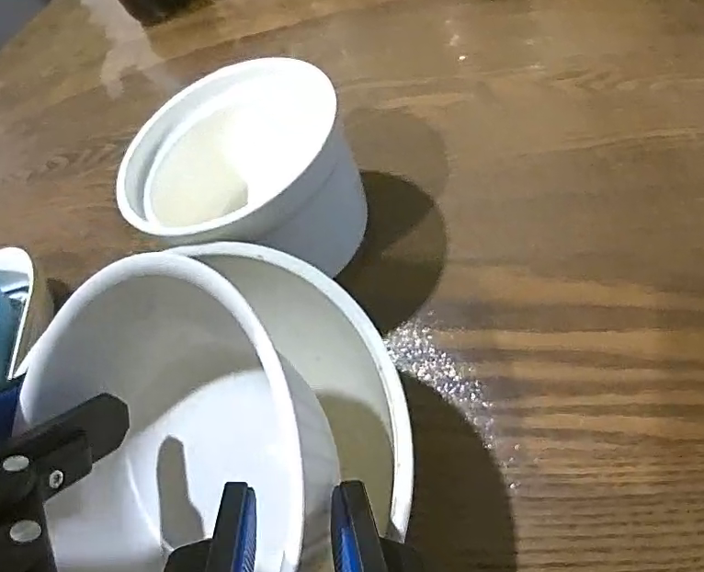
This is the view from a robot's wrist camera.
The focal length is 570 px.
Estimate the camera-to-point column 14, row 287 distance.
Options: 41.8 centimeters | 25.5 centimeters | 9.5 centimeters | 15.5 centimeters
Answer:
25.5 centimeters
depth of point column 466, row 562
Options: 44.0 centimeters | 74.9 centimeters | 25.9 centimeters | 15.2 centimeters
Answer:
15.2 centimeters
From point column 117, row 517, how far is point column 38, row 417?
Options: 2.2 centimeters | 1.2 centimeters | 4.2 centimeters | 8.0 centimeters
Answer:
4.2 centimeters
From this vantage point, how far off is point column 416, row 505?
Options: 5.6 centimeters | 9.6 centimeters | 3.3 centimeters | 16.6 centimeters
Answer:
16.6 centimeters
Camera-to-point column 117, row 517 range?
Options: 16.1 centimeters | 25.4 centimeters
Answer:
16.1 centimeters
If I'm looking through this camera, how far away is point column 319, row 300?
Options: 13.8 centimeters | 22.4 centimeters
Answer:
13.8 centimeters
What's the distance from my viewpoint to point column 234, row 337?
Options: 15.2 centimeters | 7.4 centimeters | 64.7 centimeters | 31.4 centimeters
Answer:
15.2 centimeters
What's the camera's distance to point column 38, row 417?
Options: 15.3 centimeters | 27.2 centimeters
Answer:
15.3 centimeters
